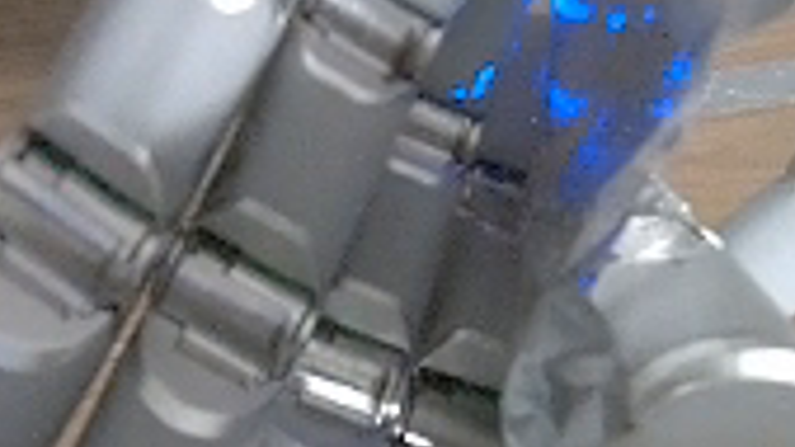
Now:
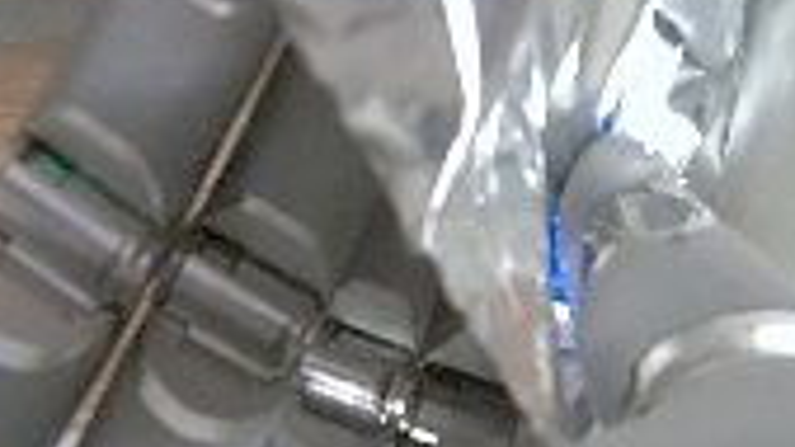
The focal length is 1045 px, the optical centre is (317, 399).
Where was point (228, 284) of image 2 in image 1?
moved
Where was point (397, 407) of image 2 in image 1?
moved
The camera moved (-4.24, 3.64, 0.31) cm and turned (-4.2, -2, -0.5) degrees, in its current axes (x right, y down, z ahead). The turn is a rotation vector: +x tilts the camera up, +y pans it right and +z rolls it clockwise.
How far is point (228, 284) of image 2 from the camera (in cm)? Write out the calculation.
In image 1: it moved, so can't triangulate
Depth ≈ 11.1 cm
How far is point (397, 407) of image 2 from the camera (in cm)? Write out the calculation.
In image 1: it moved, so can't triangulate
Depth ≈ 11.8 cm
